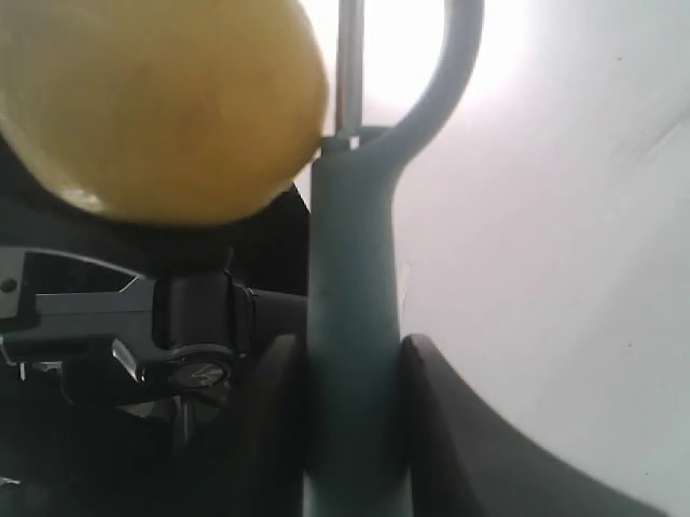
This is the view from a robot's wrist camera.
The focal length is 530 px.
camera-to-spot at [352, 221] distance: 0.108 m
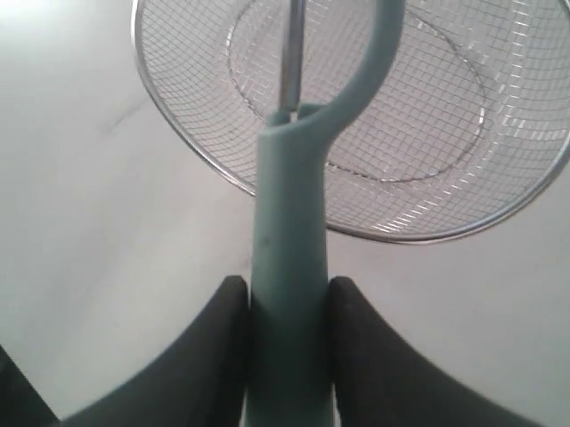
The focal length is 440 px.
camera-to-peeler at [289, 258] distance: 0.104 m
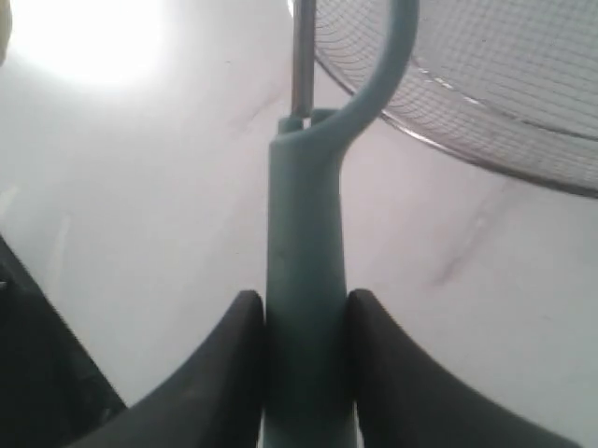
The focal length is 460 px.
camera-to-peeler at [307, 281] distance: 0.102 m
